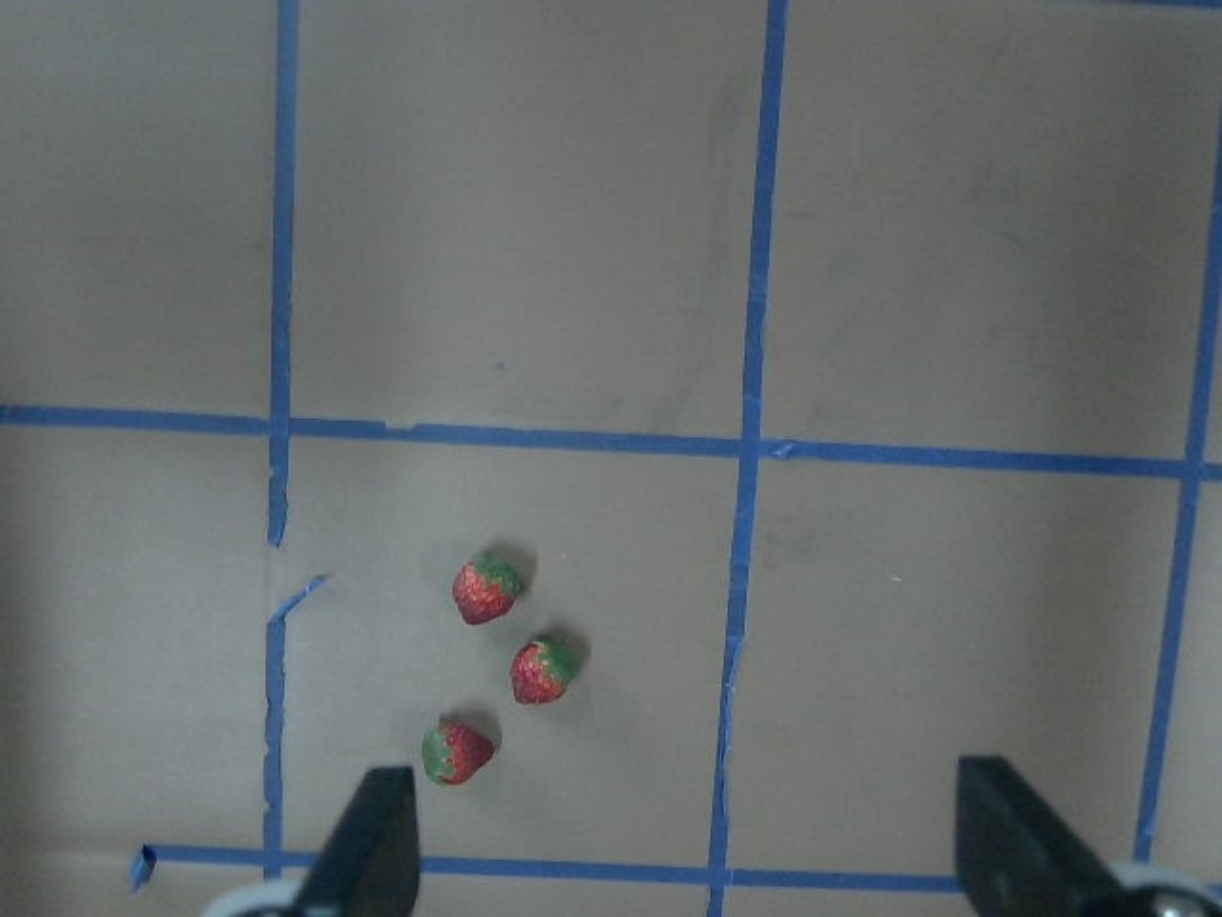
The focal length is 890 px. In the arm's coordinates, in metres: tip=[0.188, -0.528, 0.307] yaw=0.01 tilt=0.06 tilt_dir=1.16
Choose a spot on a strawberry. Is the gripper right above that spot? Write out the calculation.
Strawberry: pixel (485, 591)
Going straight down, the gripper lands at: (629, 544)
Offset right in the picture: about -0.072 m
Offset up in the picture: about -0.018 m
Picture right, in the arm's axes = (cos(yaw), sin(yaw)) = (cos(0.01), sin(0.01)) = (1.000, 0.010)
Picture up, in the arm's axes = (-sin(yaw), cos(yaw)) = (-0.010, 1.000)
Move = offset right * picture right + offset up * picture up = -0.072 * (1.000, 0.010) + (-0.018) * (-0.010, 1.000) = (-0.072, -0.019) m
Goal = tip + move = (0.188, -0.528) + (-0.072, -0.019) = (0.116, -0.547) m
Length of the move = sqrt((-0.072)^2 + (-0.019)^2) = 0.074 m
Lined up (within 0.02 m)? 0.074 >= 0.02, so no
